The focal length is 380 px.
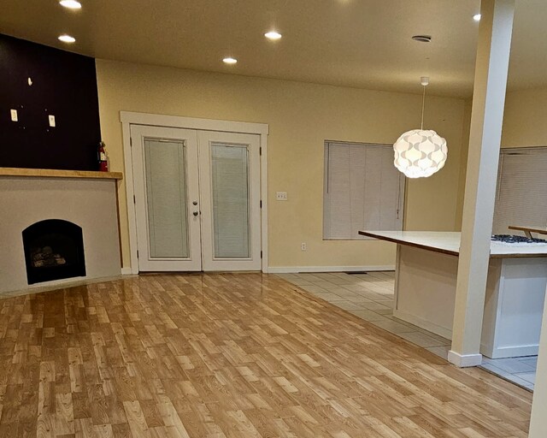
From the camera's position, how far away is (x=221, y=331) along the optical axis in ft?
10.7

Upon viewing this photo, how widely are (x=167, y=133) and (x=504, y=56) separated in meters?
3.85

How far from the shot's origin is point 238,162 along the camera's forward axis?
5.36 meters

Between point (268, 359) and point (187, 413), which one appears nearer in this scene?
point (187, 413)

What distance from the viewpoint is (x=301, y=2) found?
9.66 feet

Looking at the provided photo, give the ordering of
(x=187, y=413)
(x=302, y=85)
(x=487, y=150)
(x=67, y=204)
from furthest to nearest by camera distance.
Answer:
(x=302, y=85)
(x=67, y=204)
(x=487, y=150)
(x=187, y=413)

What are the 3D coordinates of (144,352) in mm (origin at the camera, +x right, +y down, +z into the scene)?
(-954, 985, 2830)

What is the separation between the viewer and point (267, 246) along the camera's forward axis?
18.3 ft

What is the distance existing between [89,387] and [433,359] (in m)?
2.35

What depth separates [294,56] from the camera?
4.24m

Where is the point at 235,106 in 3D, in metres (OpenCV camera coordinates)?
(-0.52, -1.54, 5.23)

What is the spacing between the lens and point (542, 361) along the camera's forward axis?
76 centimetres

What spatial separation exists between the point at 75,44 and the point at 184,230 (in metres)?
2.51

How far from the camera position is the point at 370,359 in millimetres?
2789

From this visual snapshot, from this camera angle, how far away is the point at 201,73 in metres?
5.04

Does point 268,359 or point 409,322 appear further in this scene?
point 409,322

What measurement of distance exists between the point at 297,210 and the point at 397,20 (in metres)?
2.95

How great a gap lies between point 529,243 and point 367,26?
2.27m

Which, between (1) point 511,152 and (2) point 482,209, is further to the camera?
(1) point 511,152

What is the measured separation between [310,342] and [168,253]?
9.32ft

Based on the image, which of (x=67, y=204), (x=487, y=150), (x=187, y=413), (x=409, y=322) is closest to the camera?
(x=187, y=413)

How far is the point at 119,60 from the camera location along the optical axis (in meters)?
4.66

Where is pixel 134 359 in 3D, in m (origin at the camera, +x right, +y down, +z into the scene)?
(-0.98, 0.99, 2.70)
